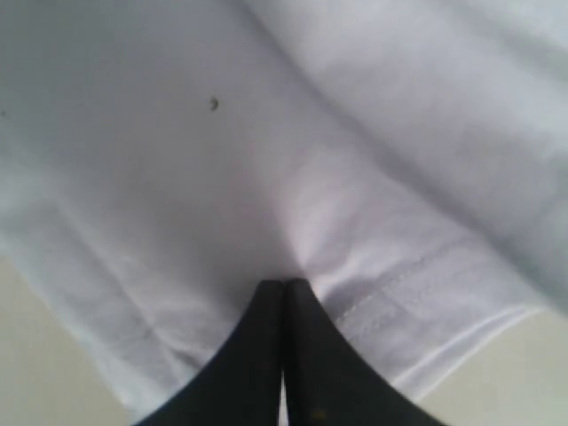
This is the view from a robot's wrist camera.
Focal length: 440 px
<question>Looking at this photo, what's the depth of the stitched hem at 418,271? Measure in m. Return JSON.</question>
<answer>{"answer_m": 0.114}</answer>
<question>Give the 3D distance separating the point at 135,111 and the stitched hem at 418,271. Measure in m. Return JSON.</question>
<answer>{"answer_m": 0.084}</answer>
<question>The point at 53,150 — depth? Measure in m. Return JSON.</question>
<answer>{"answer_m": 0.118}</answer>
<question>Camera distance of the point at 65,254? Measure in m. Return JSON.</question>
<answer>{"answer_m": 0.122}</answer>
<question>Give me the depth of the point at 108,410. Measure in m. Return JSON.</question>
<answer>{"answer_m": 0.125}</answer>
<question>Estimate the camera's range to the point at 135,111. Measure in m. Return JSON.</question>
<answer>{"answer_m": 0.114}</answer>
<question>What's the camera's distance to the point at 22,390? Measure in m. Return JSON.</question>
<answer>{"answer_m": 0.127}</answer>
